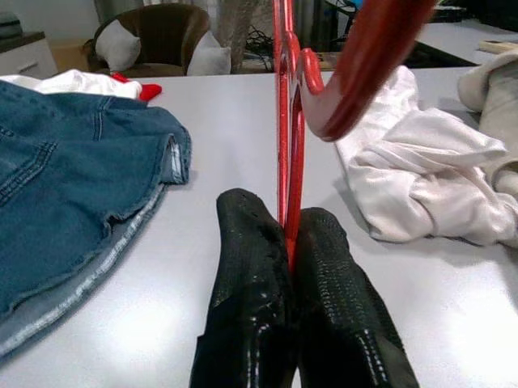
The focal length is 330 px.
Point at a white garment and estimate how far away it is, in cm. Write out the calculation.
Location: (418, 185)
Edges: (387, 240), (473, 129)
Span in the image = √((473 - 387)² + (240 - 129)²) = 140 px
True span ≈ 11.5 cm
Distance from the camera = focal length · true span / span in the image = 330 · 11.5 / 140 = 27.1 cm
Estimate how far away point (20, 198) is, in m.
0.29
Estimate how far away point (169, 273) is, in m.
0.24
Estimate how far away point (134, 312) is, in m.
0.22
